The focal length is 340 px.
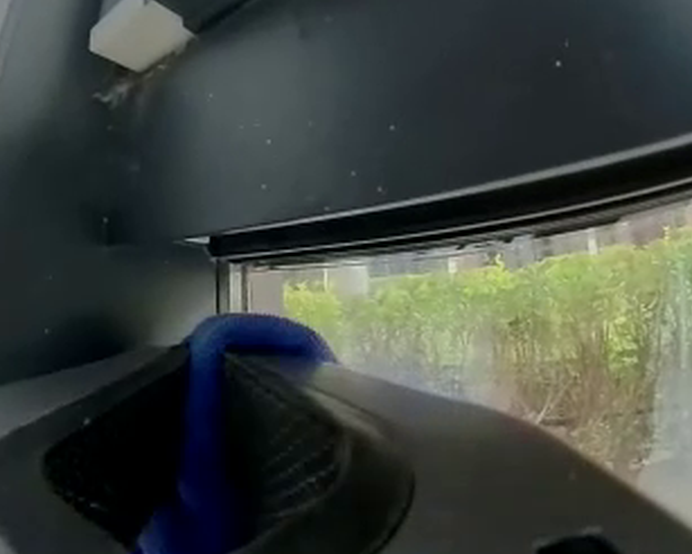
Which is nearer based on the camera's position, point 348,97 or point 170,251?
point 348,97

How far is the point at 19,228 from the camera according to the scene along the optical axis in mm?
68

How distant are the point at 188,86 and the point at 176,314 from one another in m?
0.09

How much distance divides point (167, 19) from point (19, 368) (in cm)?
12.1

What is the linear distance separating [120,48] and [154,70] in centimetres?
1.5

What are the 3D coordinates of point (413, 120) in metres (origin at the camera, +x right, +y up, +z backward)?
(0.014, 0.029, -0.063)

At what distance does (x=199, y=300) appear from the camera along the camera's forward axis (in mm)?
141

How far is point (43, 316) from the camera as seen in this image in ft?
0.26

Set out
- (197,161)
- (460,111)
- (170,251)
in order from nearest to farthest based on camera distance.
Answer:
(460,111) < (197,161) < (170,251)

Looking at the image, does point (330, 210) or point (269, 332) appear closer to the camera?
point (330, 210)

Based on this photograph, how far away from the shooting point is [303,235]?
121 mm

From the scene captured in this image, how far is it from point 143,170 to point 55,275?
4.6 cm

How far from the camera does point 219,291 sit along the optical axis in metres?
0.15

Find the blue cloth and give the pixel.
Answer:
(199, 492)

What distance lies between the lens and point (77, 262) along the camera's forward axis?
8.8 centimetres

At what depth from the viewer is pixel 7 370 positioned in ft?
0.23

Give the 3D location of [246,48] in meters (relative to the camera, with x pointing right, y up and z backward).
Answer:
(-0.023, 0.062, -0.076)

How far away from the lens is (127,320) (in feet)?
0.35
